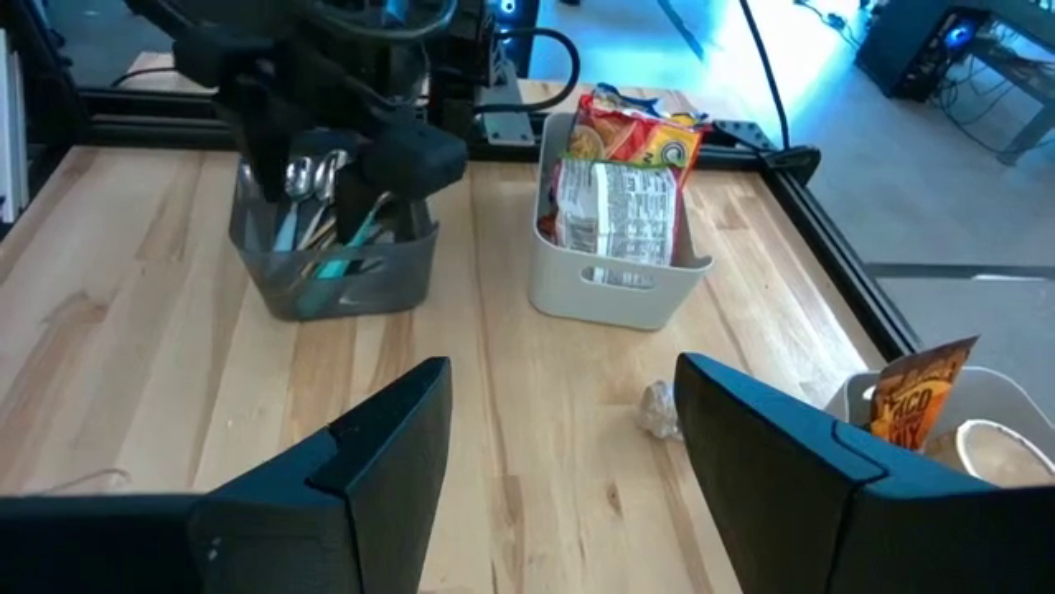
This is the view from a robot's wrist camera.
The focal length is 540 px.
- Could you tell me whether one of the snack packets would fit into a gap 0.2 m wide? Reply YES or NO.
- YES
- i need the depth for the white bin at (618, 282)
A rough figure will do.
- 0.41 m
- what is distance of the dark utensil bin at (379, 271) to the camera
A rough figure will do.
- 0.38 m
